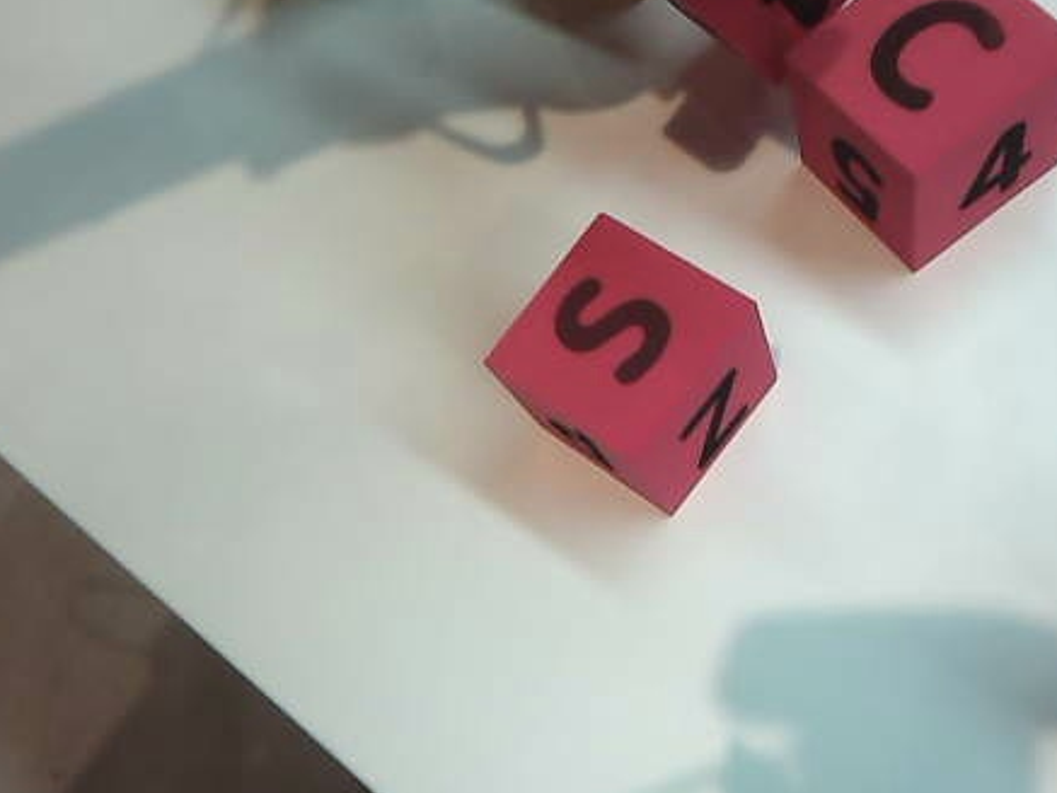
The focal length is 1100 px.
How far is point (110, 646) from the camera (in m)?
1.251
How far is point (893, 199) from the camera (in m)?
0.285
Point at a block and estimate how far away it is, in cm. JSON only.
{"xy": [639, 359], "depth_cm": 27.1}
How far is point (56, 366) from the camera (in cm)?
39.2
